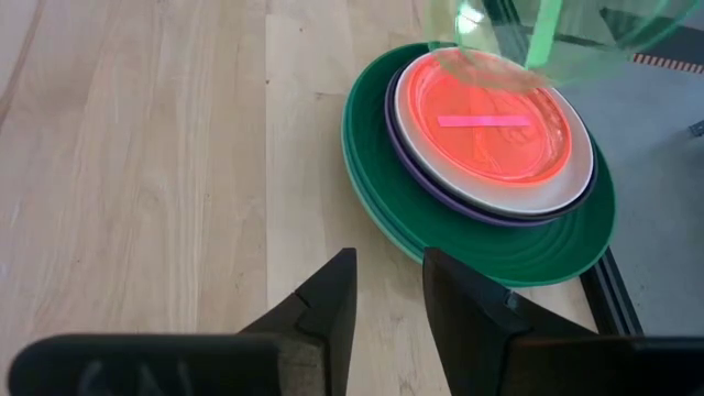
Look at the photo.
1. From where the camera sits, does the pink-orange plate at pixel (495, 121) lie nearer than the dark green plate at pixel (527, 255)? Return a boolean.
false
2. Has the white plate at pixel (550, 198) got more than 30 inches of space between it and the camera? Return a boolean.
false
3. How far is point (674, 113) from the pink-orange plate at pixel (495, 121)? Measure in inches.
around 104.7 inches
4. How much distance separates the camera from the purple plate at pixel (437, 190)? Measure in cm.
around 27.0 centimetres
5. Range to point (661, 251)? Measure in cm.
around 165.0 centimetres
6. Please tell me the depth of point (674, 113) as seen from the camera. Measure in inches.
around 86.0 inches
